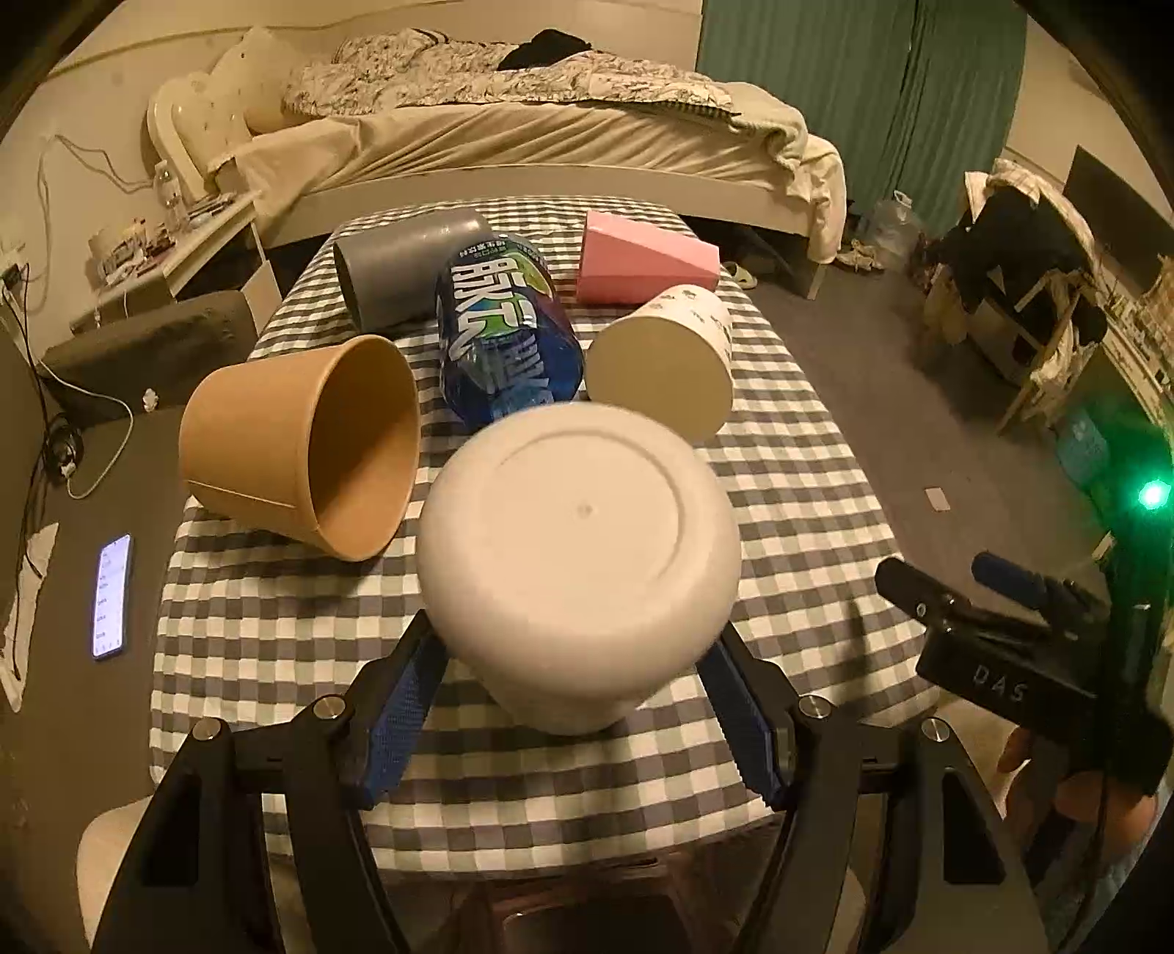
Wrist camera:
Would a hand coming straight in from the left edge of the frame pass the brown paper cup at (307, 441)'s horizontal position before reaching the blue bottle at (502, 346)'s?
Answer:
Yes.
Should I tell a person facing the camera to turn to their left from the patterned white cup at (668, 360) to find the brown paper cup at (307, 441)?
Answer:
No.
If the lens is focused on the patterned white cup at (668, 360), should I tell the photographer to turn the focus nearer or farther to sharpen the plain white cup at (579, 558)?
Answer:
Nearer.
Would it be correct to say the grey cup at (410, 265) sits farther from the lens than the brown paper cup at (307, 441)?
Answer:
Yes.
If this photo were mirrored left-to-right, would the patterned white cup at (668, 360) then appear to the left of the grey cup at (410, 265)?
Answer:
Yes.
